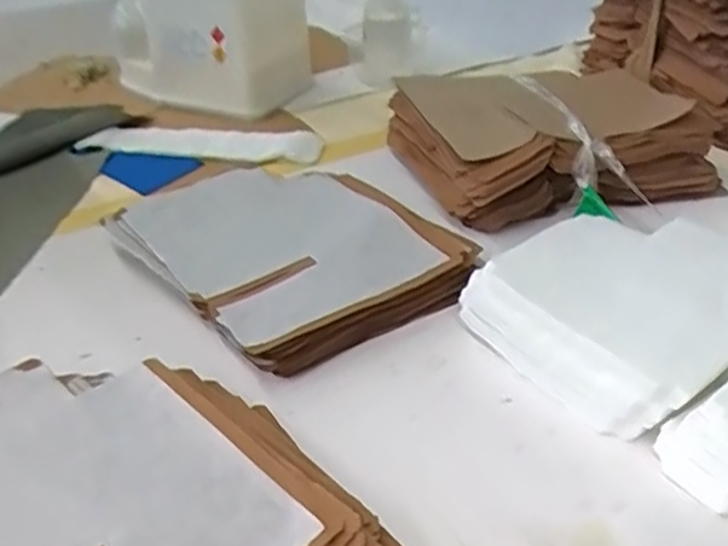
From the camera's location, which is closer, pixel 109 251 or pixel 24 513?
pixel 24 513

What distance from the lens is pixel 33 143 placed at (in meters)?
0.793

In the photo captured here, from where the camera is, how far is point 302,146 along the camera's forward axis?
834mm

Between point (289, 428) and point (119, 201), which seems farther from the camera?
point (119, 201)

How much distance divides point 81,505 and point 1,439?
8.2 cm

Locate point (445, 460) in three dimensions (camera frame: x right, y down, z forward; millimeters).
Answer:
(50, 116, 469)

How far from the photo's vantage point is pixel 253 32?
803 millimetres

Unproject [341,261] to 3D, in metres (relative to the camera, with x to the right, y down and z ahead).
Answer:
(-0.017, -0.009, 0.592)

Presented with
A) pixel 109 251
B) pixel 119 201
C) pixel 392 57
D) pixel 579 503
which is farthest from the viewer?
pixel 392 57

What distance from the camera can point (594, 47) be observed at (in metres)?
0.976

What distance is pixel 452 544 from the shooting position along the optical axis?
1.394ft

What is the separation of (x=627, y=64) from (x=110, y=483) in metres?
0.754

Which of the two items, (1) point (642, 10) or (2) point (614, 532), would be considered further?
(1) point (642, 10)

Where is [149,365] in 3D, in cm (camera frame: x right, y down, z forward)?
(-14.0, 6.0, 49.5)

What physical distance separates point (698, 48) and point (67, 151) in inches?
26.39

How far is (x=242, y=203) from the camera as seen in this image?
684 mm

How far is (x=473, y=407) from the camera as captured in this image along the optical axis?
0.508 m

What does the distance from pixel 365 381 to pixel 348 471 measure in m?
0.078

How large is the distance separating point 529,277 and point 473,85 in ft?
1.008

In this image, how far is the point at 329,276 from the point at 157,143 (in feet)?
1.163

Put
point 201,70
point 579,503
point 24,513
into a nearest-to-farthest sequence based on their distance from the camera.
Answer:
point 24,513 < point 579,503 < point 201,70

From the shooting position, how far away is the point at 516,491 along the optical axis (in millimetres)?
451

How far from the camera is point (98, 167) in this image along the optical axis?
79.2 centimetres
